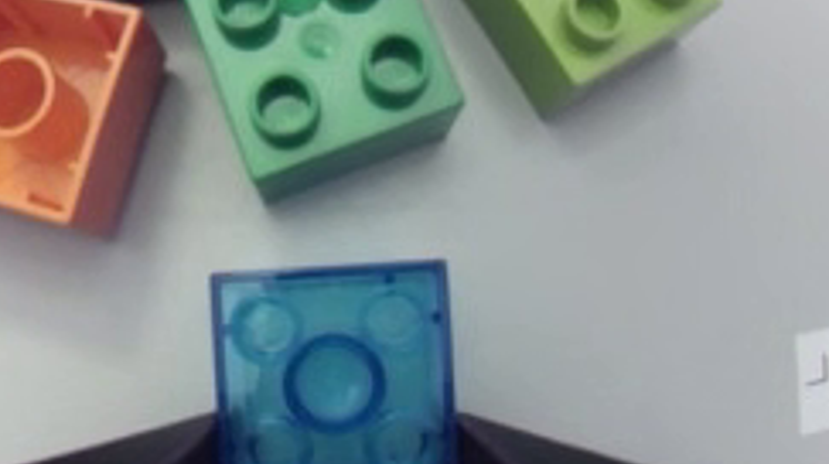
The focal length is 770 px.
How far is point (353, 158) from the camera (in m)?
0.112
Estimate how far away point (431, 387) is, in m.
0.099
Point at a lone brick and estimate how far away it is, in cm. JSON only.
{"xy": [332, 380], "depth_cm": 9.9}
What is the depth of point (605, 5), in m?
0.106
